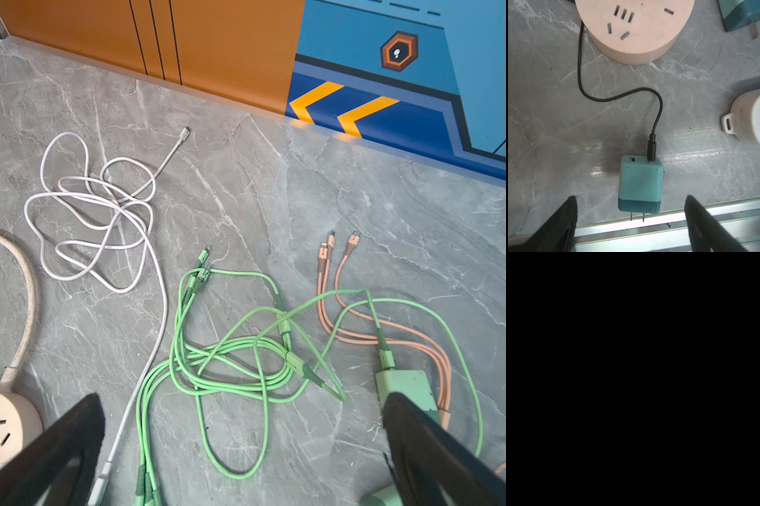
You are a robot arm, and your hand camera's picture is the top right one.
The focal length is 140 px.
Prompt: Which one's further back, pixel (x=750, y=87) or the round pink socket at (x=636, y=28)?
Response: pixel (x=750, y=87)

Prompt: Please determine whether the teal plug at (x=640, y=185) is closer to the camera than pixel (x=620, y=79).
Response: Yes

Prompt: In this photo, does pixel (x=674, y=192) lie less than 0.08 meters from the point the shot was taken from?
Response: No

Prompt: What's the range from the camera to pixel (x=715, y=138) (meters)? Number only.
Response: 0.155

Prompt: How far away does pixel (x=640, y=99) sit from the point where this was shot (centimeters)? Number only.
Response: 15.0

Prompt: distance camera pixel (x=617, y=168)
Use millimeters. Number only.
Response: 156

